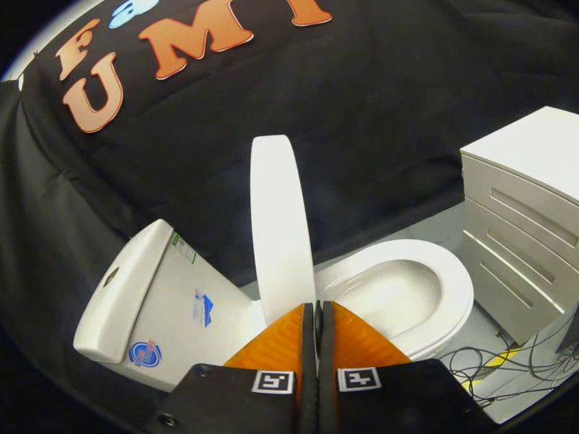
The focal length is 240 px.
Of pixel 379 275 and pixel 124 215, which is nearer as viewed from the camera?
pixel 379 275

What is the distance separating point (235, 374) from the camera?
0.218 ft

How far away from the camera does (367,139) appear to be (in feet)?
3.139

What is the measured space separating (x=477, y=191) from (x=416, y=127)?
0.674m

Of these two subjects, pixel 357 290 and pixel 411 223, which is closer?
pixel 357 290

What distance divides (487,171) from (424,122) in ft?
2.403

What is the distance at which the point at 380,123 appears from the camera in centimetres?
91.9

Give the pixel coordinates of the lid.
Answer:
(279, 226)

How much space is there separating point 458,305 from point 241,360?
1.460ft

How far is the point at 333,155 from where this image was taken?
3.238 feet

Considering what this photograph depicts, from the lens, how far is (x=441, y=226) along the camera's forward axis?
1.123 m

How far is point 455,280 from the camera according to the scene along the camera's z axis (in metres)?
0.393

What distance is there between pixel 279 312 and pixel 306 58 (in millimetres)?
967

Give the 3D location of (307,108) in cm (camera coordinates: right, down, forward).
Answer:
(6.2, -48.6, 85.4)

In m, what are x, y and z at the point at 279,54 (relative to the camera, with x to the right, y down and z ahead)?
(-0.062, -0.697, 0.713)

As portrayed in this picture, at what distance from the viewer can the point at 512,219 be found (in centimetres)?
34.2

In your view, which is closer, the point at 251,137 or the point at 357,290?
the point at 357,290

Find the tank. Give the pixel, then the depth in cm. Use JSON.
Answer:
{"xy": [148, 296], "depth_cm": 33.4}

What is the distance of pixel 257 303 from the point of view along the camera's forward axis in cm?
62.0

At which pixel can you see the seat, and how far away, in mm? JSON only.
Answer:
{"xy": [454, 288], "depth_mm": 380}
